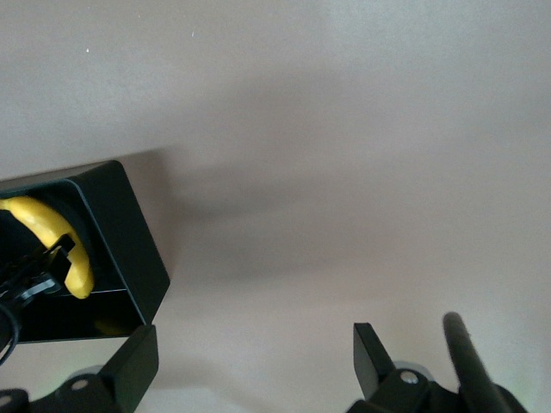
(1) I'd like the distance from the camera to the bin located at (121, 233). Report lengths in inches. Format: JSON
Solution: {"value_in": 17.1}
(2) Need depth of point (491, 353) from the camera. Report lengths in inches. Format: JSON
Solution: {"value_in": 20.6}
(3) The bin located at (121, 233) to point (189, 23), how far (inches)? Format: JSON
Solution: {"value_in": 10.7}
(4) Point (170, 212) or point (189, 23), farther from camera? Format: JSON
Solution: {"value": "point (170, 212)"}
